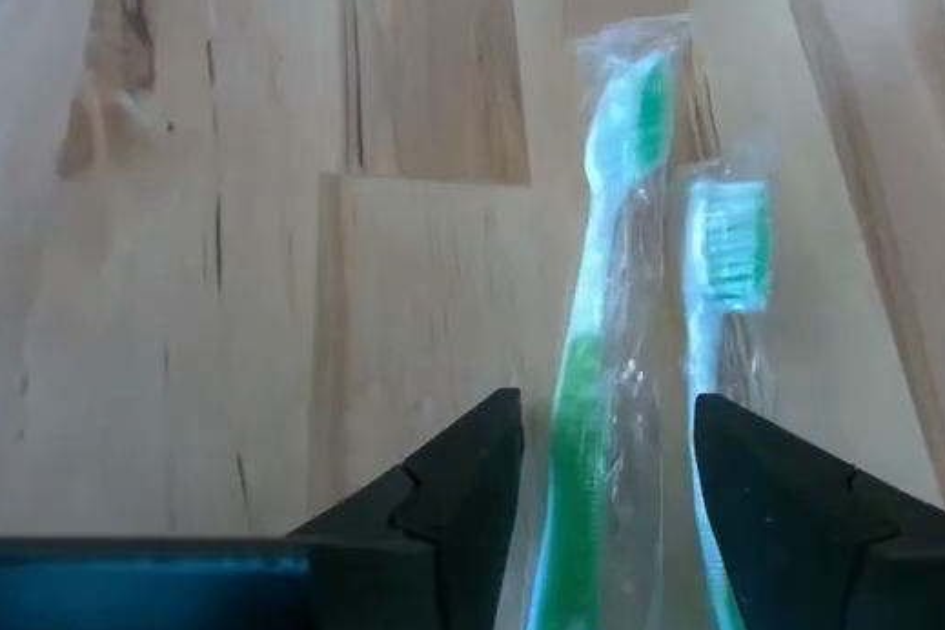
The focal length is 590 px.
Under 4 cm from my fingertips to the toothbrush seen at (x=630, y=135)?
nope

